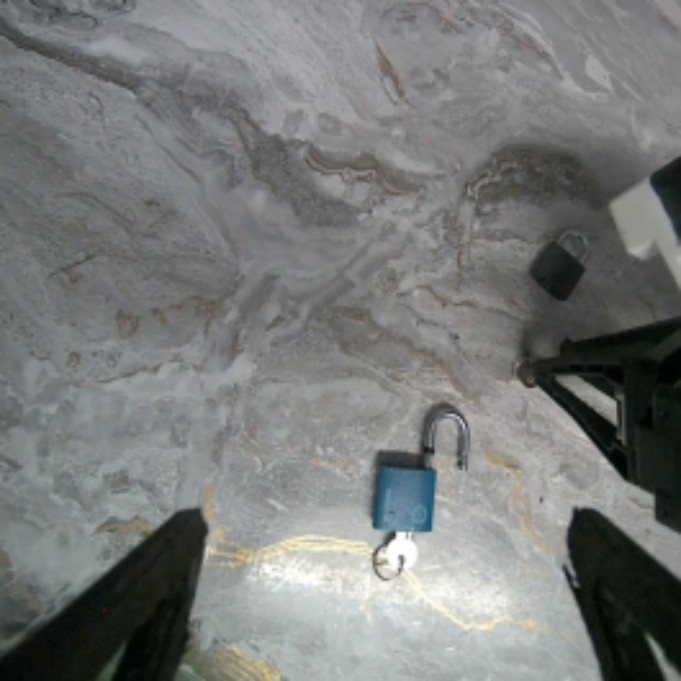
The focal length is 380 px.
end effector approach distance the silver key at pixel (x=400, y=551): 9.2 centimetres.
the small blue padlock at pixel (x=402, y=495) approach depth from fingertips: 10.2 centimetres.
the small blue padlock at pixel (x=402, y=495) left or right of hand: Right.
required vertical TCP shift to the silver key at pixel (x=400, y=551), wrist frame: Down 14.2 centimetres.
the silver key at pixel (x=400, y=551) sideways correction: Right 1.0 centimetres.
